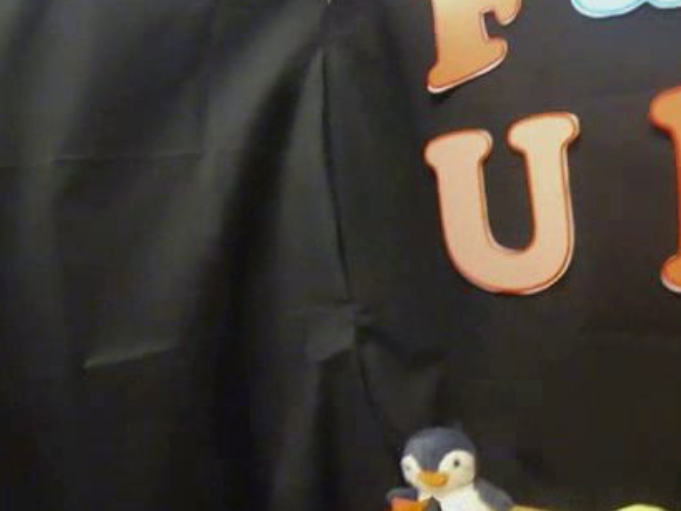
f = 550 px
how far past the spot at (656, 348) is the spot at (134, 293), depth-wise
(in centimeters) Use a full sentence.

The depth offset of the spot at (134, 293) relative to the spot at (656, 348) is 29.4 centimeters.

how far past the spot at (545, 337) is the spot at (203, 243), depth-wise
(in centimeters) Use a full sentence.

The depth offset of the spot at (203, 243) relative to the spot at (545, 337) is 23.0 centimeters.

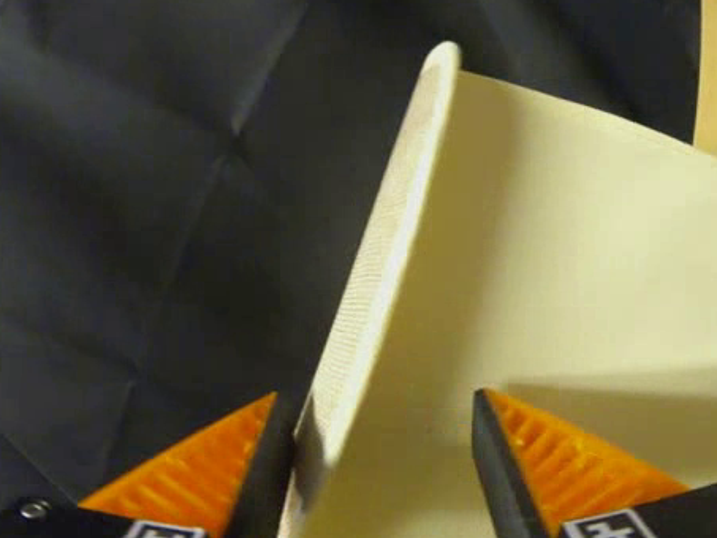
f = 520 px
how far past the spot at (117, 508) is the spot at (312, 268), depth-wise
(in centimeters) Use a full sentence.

The depth offset of the spot at (312, 268) relative to the spot at (117, 508) is 54.6 centimeters.

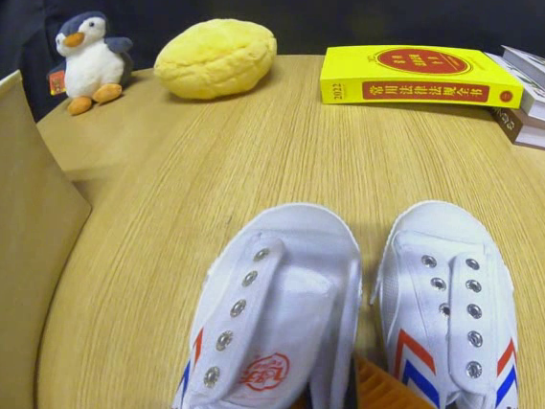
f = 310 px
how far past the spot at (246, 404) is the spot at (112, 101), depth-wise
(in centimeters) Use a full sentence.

The depth offset of the spot at (112, 101) relative to the spot at (246, 404) is 37.8 centimeters.

